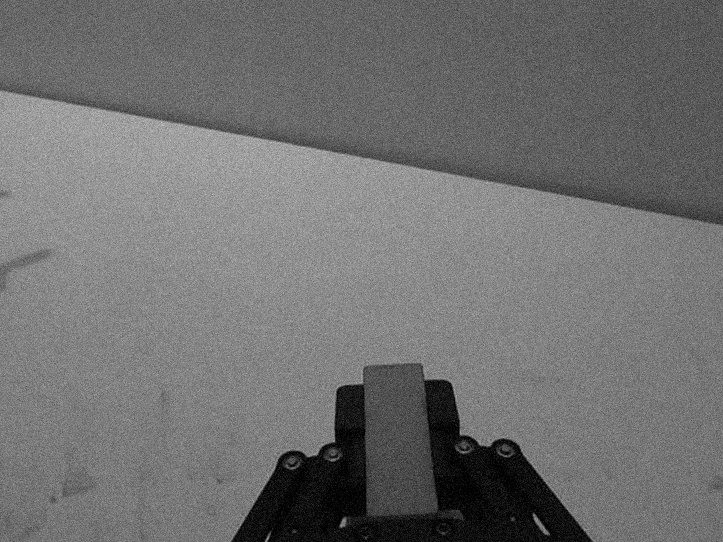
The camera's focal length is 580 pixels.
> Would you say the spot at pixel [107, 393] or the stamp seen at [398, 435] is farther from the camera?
the spot at pixel [107, 393]
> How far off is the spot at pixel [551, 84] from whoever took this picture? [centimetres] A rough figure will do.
39 centimeters
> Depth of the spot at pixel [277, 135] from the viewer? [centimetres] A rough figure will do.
48 centimeters
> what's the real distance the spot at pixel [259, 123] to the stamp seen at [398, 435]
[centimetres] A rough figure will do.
38 centimeters
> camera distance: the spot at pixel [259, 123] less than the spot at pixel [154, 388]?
no
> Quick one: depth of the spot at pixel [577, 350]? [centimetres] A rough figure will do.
30 centimeters
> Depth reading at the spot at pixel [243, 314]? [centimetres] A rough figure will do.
31 centimeters
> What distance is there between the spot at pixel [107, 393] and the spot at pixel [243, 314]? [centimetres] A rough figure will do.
8 centimeters
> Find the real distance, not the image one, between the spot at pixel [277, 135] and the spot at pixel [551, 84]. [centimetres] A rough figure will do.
22 centimeters
